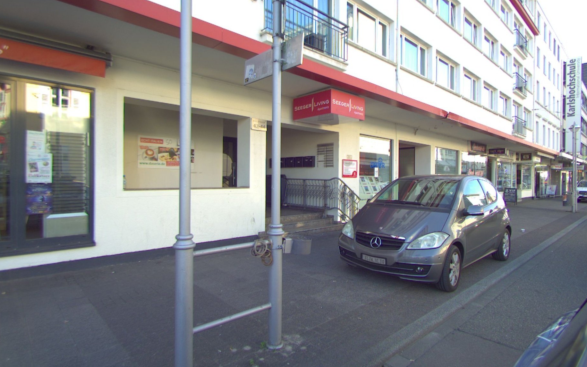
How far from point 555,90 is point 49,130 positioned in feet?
130

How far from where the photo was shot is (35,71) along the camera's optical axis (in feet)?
14.6

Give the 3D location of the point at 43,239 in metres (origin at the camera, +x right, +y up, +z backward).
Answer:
(-3.62, -0.78, -4.61)

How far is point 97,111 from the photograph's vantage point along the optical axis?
16.4ft

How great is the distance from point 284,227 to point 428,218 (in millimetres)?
4111

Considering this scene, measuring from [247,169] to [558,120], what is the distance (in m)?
37.9

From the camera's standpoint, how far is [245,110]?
6.83m

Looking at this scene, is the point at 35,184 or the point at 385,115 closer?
the point at 35,184

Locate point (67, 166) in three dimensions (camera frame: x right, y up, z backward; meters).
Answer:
(-3.49, 0.25, -4.89)

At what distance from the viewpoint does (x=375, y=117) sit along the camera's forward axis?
33.5 ft

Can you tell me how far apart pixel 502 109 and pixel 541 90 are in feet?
34.2

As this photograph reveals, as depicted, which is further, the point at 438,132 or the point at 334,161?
the point at 438,132

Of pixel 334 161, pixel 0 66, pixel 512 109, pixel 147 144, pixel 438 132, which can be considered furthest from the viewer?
pixel 512 109

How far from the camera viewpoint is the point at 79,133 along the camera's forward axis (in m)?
4.99

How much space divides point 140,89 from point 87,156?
1.36 meters

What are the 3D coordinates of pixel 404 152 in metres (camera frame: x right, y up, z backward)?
(6.05, 1.63, -17.27)

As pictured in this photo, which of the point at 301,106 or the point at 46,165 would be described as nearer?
the point at 46,165

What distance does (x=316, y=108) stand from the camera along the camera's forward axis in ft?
23.1

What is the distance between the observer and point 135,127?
726cm

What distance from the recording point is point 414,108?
907 centimetres

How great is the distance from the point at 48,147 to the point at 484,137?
1688cm

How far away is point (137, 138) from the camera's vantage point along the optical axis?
7304 mm

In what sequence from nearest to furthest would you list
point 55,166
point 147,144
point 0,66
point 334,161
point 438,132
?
point 0,66 < point 55,166 < point 147,144 < point 334,161 < point 438,132
